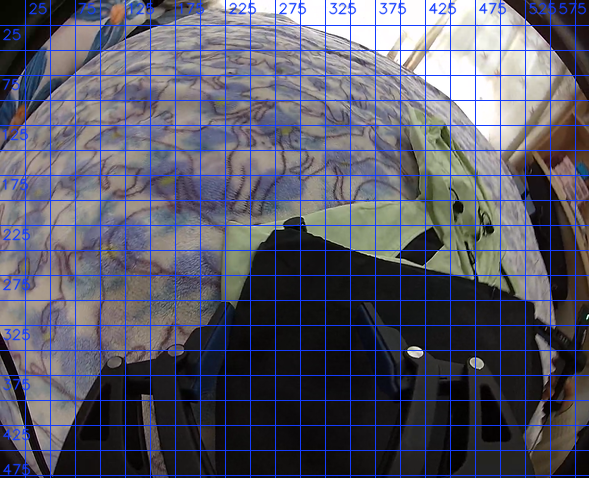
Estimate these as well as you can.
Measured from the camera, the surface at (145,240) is 13.1 cm away.
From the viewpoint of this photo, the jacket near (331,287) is 13.4 cm away.
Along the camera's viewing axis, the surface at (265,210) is 17.6 cm out.
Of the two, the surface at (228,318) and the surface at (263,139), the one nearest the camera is the surface at (228,318).
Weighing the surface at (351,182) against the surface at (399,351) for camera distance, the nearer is the surface at (399,351).
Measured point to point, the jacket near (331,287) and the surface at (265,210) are 8.2 cm apart.
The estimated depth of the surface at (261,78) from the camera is 24.6 cm.
